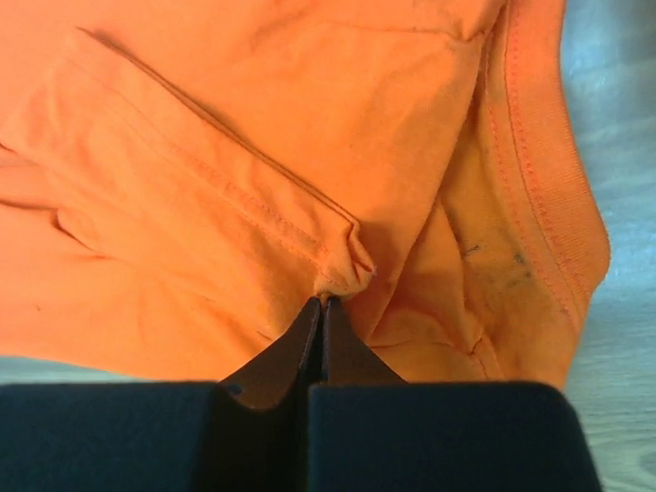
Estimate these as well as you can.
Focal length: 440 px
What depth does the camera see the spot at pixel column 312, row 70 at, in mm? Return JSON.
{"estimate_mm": 152}
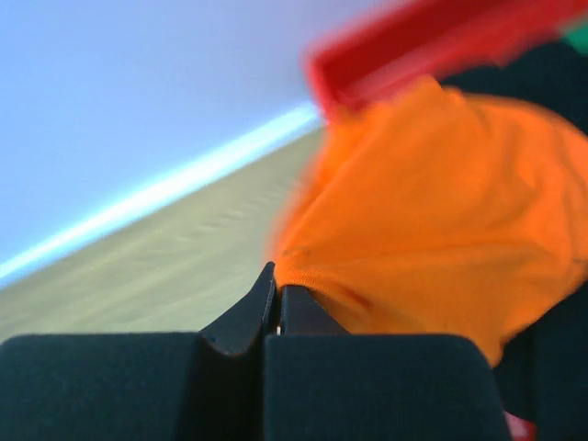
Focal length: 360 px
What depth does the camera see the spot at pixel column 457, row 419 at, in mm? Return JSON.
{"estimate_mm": 29}
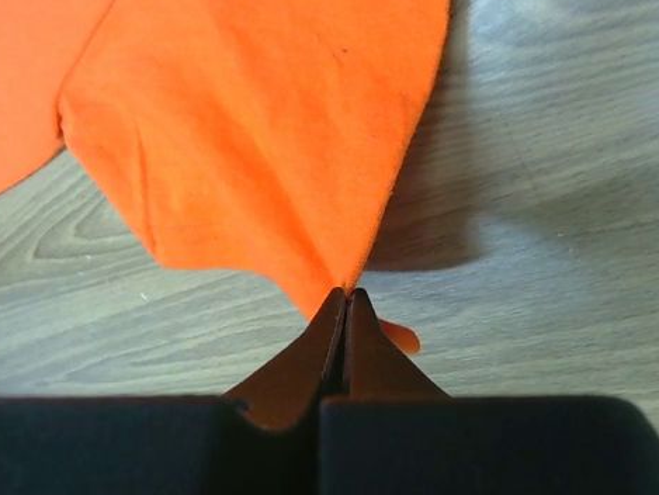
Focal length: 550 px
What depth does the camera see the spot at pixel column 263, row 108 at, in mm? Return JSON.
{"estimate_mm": 181}
